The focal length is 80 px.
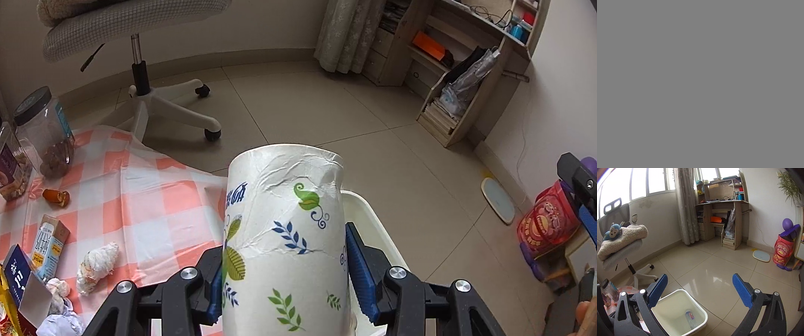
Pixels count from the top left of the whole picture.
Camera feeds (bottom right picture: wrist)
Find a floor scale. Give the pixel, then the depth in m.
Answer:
(761, 256), 0.864 m

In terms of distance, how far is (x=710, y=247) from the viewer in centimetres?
128.7

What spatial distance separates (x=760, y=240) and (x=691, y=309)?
4.145 feet

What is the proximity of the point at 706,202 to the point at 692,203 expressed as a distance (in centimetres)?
25.9

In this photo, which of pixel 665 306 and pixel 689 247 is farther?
pixel 689 247

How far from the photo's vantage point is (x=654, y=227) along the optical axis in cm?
113.5

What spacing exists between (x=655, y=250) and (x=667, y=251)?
0.234 meters

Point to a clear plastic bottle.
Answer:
(690, 318)

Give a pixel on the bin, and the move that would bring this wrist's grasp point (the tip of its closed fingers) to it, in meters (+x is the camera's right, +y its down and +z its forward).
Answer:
[700, 310], offset (-0.001, 0.209, 0.146)

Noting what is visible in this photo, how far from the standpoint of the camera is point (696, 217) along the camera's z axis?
1310 mm

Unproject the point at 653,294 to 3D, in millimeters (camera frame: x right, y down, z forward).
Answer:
(-50, 45, 66)

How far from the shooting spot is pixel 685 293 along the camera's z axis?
1.176ft

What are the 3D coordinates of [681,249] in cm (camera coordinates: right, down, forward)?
(-34.8, -6.2, 138.4)

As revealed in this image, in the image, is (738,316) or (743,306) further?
(743,306)

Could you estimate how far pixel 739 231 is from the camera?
107.8 cm

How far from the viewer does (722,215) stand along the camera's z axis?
1.345 metres

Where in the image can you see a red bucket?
(782, 252)

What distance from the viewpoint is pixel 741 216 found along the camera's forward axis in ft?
3.318

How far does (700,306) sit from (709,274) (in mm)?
532

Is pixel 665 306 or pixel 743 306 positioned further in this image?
pixel 743 306

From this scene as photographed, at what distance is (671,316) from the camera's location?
14.86 inches
